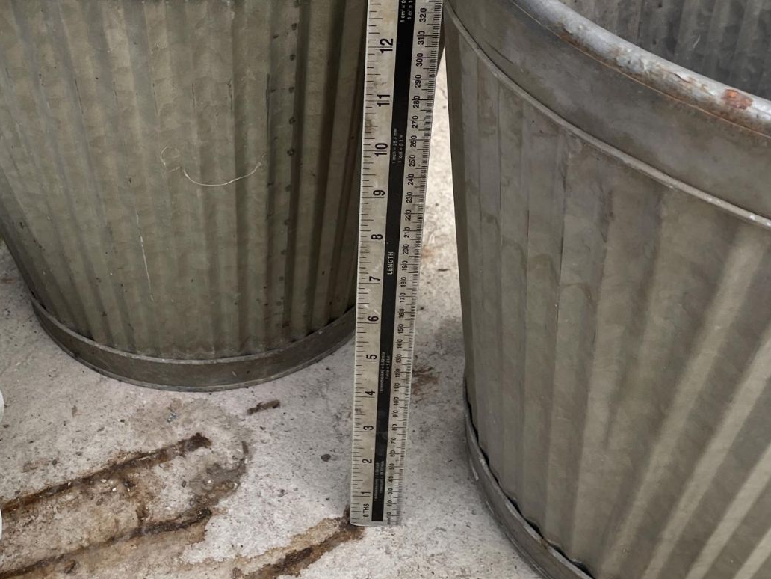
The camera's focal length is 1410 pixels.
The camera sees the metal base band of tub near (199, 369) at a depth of 0.807 metres.
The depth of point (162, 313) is 0.775 metres.
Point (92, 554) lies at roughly 0.727 metres from the camera.
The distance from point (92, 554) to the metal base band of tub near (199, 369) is 0.128 metres.
